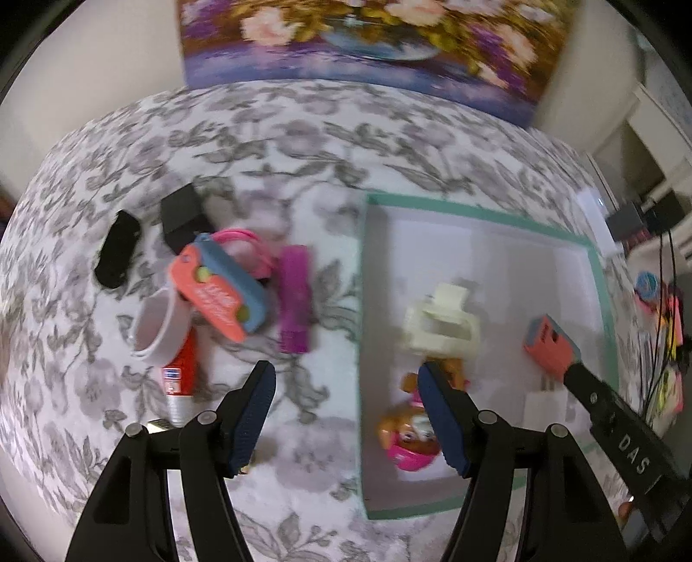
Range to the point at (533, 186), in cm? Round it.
roughly 27 centimetres
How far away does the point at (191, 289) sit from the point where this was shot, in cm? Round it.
roughly 15 centimetres
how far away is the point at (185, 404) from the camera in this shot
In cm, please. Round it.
roughly 15 centimetres
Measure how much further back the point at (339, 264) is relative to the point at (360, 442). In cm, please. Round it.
roughly 6 centimetres
